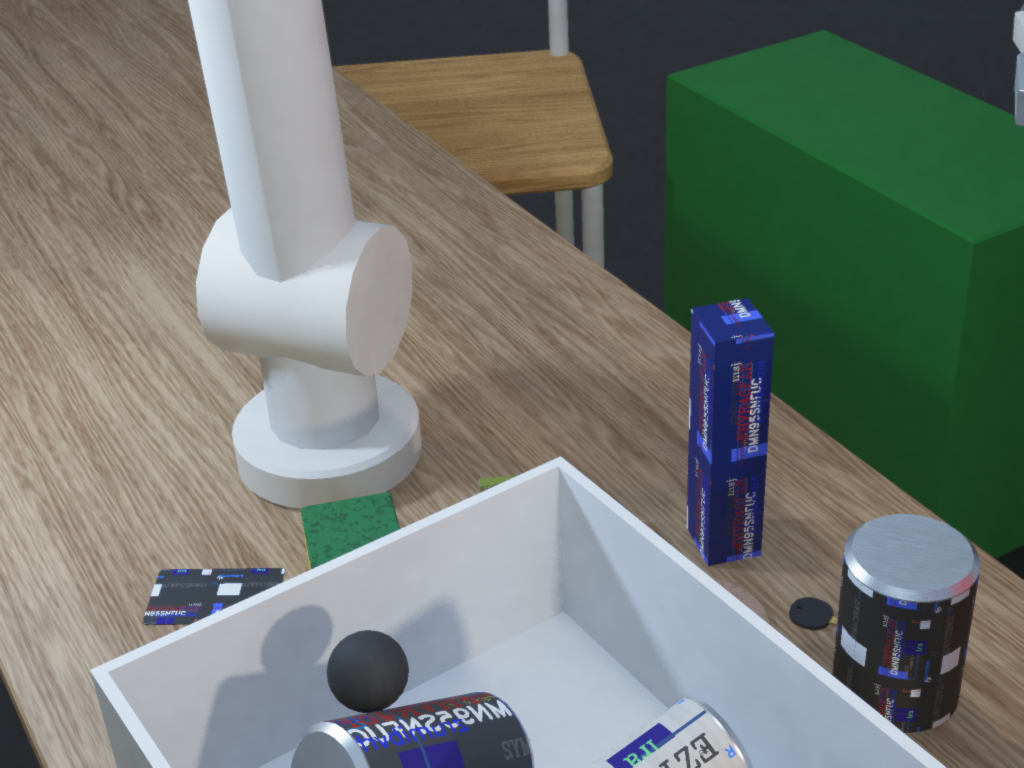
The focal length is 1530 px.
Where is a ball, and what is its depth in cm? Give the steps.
Position in the image: (367, 671)
Edge pixels: (368, 630), (368, 712)
Apparent span = 712 - 630 = 82 px
Actual span ≈ 4.2 cm
Distance from the camera = focal length × actual span / apparent span = 1530 × 4.2 / 82 = 78.4 cm
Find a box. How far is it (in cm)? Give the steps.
Position in the image: (728, 429)
Edge pixels: (689, 431), (767, 432)
Apparent span = √((767 - 689)² + (432 - 431)²) = 78 px
Actual span ≈ 5.2 cm
Distance from the camera = focal length × actual span / apparent span = 1530 × 5.2 / 78 = 102.0 cm
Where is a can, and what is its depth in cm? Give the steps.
Position in the image: (906, 618)
Edge pixels: (838, 613), (969, 633)
Apparent span = √((969 - 838)² + (633 - 613)²) = 133 px
Actual span ≈ 7.2 cm
Distance from the camera = focal length × actual span / apparent span = 1530 × 7.2 / 133 = 82.8 cm
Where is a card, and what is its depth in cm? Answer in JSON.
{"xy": [204, 592], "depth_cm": 101.6}
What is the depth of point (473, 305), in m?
1.309
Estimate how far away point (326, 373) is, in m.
1.052
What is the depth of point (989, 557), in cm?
101.0
